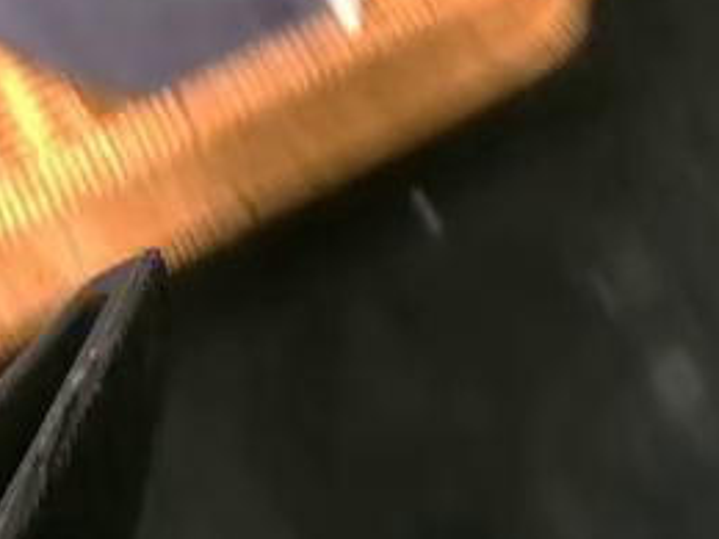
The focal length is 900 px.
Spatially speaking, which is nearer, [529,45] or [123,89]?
[123,89]

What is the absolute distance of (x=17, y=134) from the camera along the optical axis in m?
0.271

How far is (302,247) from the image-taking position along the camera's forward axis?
0.884 ft

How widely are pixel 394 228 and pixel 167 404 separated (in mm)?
84

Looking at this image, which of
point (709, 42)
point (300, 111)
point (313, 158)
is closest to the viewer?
point (300, 111)

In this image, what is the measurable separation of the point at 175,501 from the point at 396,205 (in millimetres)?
107

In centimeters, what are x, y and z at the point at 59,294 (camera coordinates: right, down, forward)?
(-8.2, 0.7, 25.2)

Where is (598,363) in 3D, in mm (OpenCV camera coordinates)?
(71, 28, 258)

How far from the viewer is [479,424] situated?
253 mm

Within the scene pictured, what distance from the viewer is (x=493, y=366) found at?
0.258 meters

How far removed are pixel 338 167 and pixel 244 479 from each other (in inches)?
3.84

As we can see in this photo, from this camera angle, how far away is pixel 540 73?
0.287 metres

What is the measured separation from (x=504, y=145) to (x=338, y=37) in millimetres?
82

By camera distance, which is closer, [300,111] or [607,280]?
[300,111]

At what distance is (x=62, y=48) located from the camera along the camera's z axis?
253 mm

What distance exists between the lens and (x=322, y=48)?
21.6 cm

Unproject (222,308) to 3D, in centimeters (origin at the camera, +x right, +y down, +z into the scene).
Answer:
(-3.9, 1.1, 26.3)

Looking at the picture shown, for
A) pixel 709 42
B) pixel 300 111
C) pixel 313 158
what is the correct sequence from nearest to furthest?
1. pixel 300 111
2. pixel 313 158
3. pixel 709 42

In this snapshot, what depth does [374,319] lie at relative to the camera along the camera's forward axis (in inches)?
10.33

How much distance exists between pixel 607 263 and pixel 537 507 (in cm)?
7.6

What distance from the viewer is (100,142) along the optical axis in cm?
20.7

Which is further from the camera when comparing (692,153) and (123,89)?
(692,153)

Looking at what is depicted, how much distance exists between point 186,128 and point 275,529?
0.110 m
